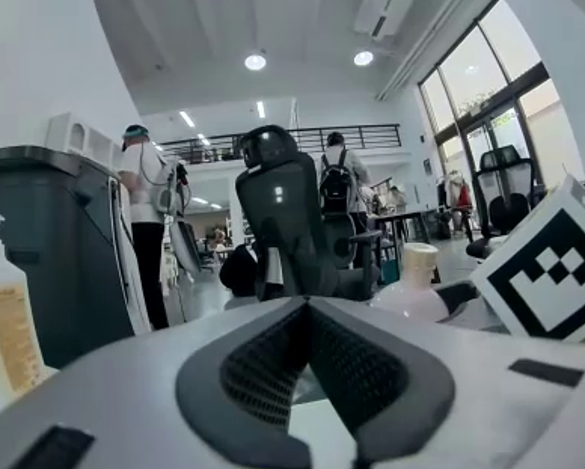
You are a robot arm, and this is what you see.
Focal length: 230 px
**Question:** distance from camera to point x=486, y=122?
**Answer:** 3.43 m

**Question:** I need the actual distance from point x=231, y=109 to point x=332, y=12, not the on-screen one.
**Answer:** 3.97 m

**Question:** Is point x=255, y=9 nearer to the point the photo was taken from than point x=231, y=109? (Y/N)
**Answer:** Y

**Question:** Distance of point x=332, y=12 from camera < 2 m? (Y/N)
**Answer:** N

**Question:** Would you say point x=422, y=106 or point x=329, y=98 is farther from the camera?
**Answer:** Point x=329, y=98

**Question:** Any idea how far point x=486, y=122 is from point x=329, y=98?
**Answer:** 4.39 m

